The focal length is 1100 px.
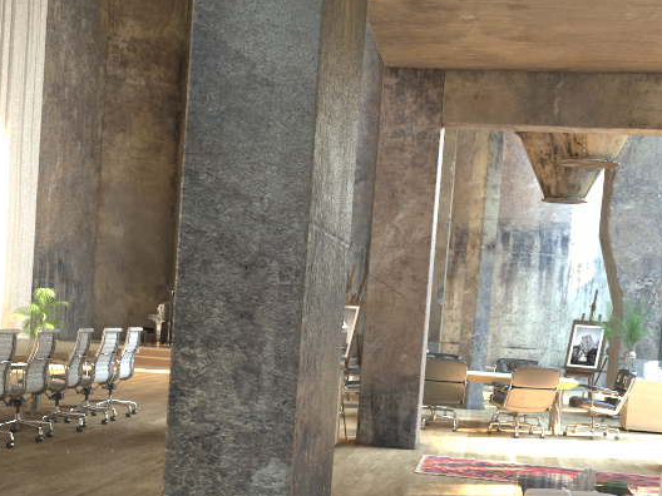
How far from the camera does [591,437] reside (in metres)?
13.7

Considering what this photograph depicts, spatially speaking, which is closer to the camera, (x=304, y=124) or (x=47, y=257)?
(x=304, y=124)

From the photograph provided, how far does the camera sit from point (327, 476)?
4595 mm

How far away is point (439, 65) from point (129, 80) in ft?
53.9

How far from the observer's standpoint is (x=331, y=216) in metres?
4.21

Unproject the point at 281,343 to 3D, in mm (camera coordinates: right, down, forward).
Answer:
(-166, 321, 3681)

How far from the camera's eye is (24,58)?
21298 mm

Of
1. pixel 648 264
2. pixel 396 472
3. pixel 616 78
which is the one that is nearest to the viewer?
pixel 396 472

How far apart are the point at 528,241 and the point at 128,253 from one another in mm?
9339

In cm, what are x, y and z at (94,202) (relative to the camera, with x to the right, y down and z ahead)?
(-554, -106, 2586)

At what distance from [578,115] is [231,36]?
7.95 meters

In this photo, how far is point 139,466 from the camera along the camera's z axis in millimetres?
8646

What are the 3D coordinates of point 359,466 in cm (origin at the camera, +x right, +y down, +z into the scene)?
(25, 193, 964)

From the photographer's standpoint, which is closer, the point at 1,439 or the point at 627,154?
the point at 1,439

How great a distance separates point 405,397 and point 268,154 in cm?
780

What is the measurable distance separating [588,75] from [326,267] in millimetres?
7696

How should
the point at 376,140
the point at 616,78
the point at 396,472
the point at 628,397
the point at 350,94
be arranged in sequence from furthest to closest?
the point at 376,140
the point at 628,397
the point at 616,78
the point at 396,472
the point at 350,94

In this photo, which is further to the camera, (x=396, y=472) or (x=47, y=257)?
(x=47, y=257)

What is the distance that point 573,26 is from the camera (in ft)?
31.6

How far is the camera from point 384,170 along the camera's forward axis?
11.4m

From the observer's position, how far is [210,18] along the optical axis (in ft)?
12.4

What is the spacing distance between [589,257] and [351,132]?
21.1 meters

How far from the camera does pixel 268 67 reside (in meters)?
3.75
